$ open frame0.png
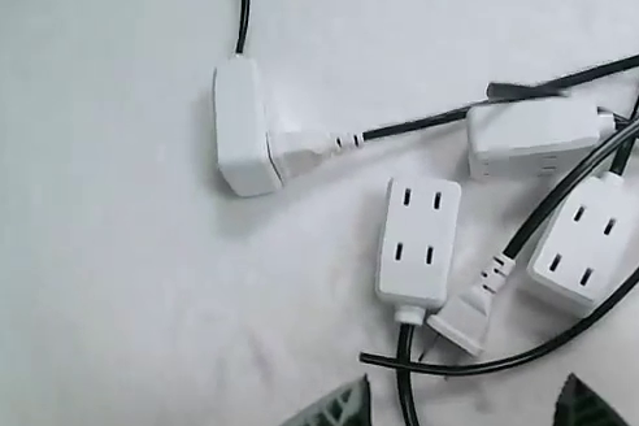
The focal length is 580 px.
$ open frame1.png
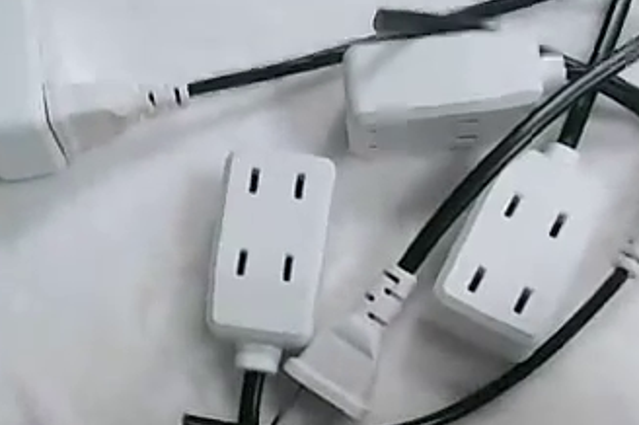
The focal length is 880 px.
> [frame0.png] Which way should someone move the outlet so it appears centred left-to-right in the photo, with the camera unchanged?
left
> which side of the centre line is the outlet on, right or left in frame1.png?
right
